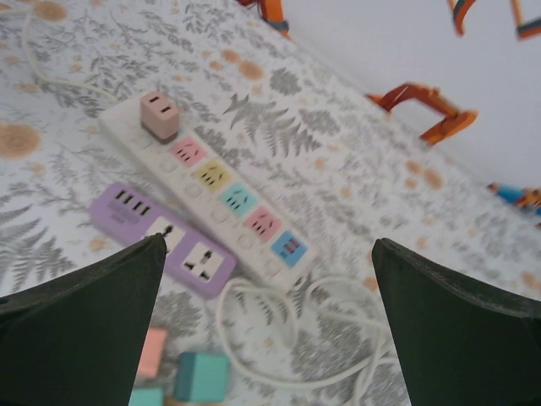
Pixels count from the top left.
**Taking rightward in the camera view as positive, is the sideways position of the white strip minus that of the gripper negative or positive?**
negative

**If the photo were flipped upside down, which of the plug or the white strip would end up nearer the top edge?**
the white strip

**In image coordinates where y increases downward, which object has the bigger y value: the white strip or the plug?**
the white strip

